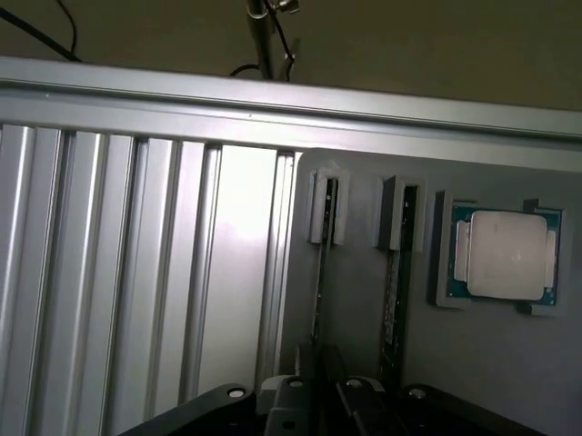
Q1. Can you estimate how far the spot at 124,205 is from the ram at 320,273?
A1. roughly 0.112 m

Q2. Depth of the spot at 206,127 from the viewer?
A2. roughly 0.196 m

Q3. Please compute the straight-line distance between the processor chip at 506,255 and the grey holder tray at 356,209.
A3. roughly 0.075 m

